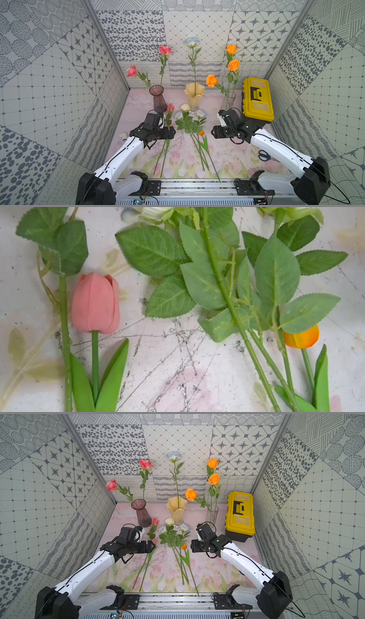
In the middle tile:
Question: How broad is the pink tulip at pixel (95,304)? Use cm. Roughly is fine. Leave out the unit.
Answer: 3

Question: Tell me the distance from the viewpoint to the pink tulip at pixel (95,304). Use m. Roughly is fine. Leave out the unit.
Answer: 0.17

